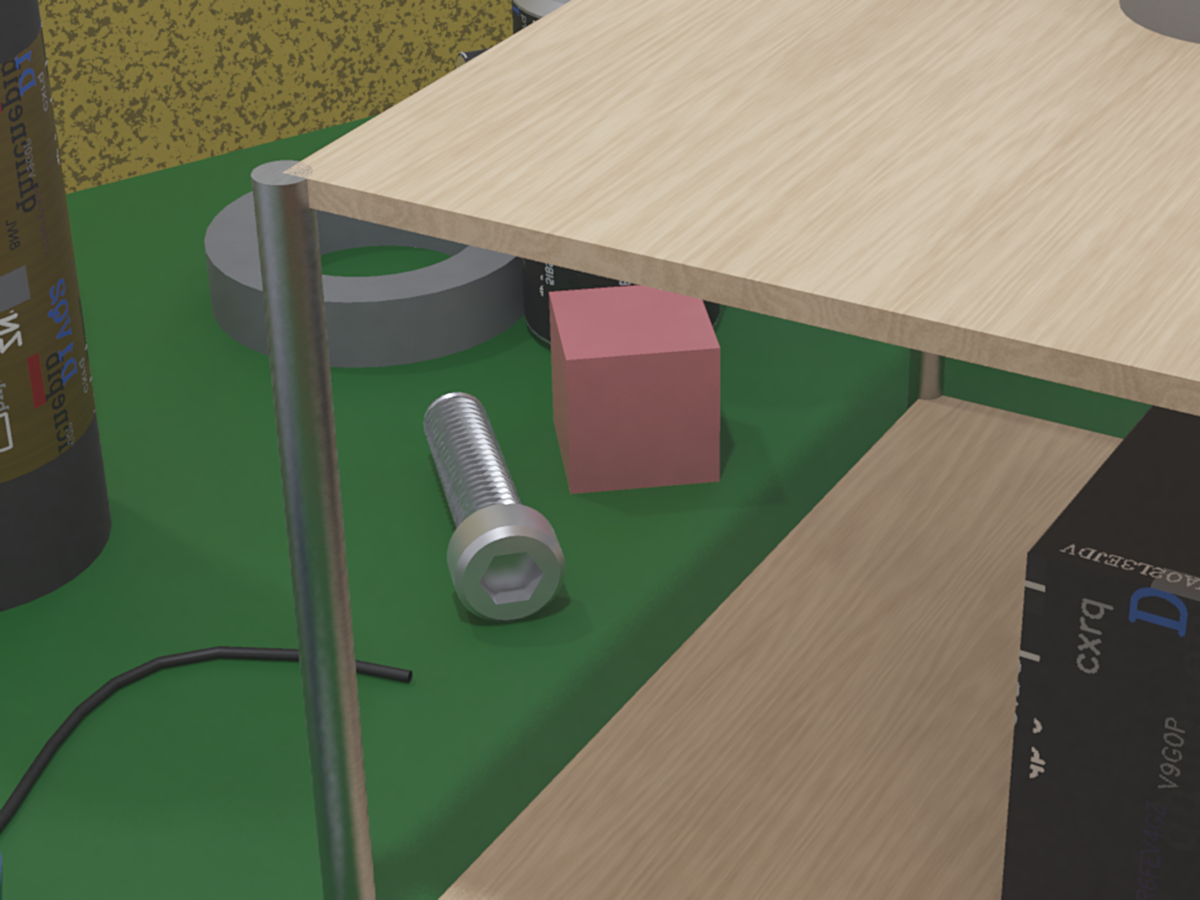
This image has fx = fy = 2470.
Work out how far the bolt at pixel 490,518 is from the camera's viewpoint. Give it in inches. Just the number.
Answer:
26
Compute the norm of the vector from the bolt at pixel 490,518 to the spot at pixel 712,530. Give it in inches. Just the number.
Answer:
3
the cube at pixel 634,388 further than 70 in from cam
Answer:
nope
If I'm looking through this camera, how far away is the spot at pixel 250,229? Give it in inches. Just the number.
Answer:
34
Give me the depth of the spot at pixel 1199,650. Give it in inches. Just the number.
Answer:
20
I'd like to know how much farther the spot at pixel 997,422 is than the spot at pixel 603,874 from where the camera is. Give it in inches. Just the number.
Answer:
7
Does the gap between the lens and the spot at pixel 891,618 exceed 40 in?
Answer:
nope
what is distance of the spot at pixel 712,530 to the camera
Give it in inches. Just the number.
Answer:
28
